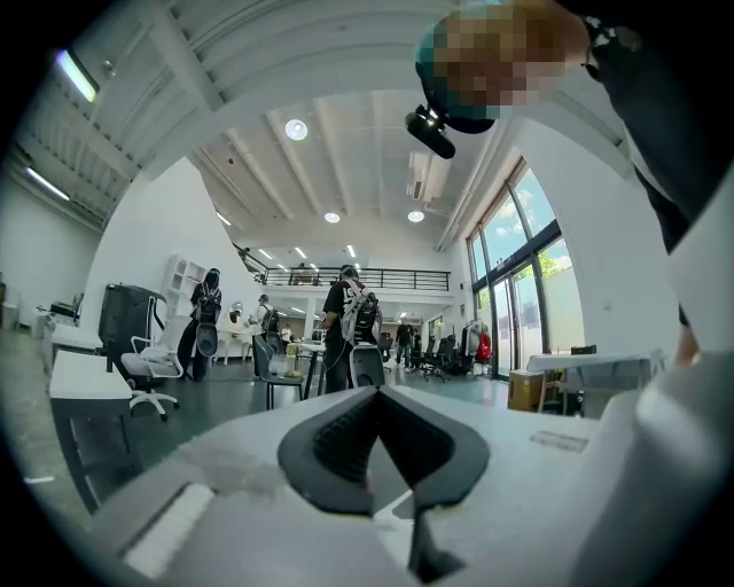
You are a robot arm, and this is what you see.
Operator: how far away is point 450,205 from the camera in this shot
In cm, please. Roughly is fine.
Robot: Maybe 495 centimetres.
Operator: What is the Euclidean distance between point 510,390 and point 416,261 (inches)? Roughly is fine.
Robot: The distance is about 199 inches.
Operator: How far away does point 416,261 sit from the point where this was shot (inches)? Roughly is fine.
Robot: About 243 inches.
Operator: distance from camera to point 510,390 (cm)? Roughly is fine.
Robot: 184 centimetres, roughly.
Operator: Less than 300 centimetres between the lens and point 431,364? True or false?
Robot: False
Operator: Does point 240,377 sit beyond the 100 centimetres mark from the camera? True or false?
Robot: True
